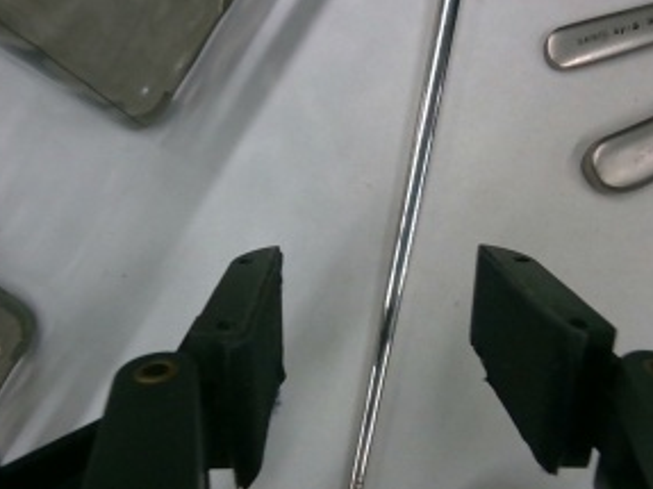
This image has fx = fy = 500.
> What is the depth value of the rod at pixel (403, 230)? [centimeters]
14.6 cm
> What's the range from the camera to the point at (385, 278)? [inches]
5.7 in
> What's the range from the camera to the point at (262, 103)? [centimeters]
14.8 cm
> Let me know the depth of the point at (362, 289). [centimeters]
14.6 cm
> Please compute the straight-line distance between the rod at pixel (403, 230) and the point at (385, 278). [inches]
0.6 in
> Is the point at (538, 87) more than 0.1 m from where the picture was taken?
Yes
